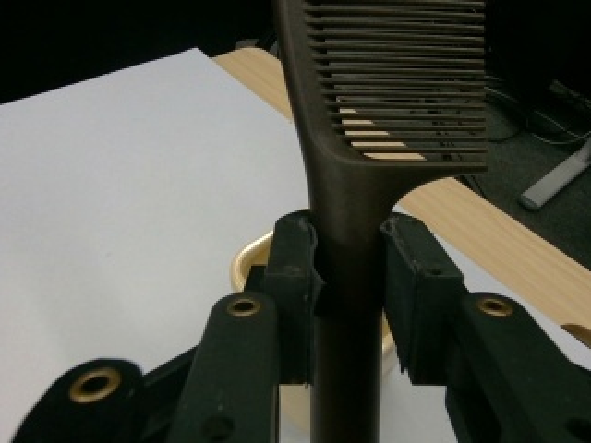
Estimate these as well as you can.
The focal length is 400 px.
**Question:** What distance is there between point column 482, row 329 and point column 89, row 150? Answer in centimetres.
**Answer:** roughly 41.9 cm

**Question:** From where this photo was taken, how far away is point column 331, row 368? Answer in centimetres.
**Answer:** 9.7 cm, roughly.

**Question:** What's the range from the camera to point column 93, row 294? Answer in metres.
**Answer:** 0.301 m, roughly.

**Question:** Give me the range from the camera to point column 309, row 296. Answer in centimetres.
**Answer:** That's 7.6 cm.

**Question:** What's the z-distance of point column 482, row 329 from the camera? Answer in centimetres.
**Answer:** Its depth is about 6.3 cm.

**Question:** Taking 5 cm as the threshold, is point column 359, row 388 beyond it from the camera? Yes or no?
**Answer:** Yes

